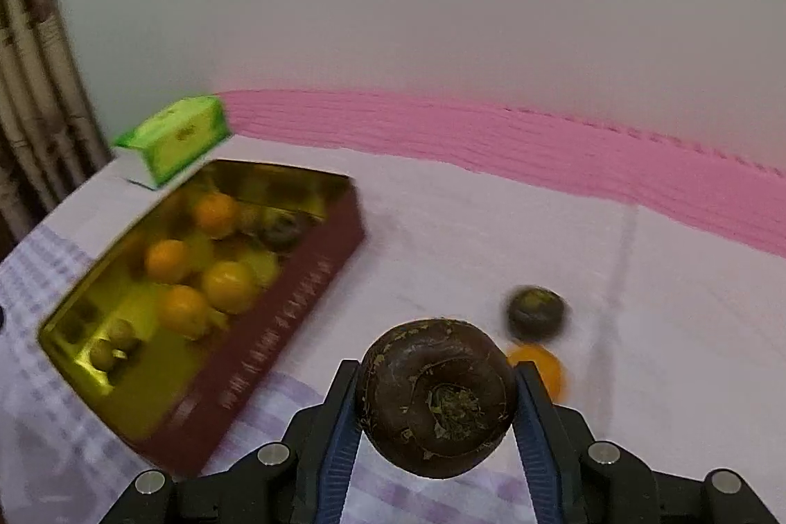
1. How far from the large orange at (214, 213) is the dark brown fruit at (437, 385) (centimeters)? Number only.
31
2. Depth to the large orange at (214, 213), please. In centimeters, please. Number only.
33
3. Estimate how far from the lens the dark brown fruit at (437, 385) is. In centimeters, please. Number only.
10
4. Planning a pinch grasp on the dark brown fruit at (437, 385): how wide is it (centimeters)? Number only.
4
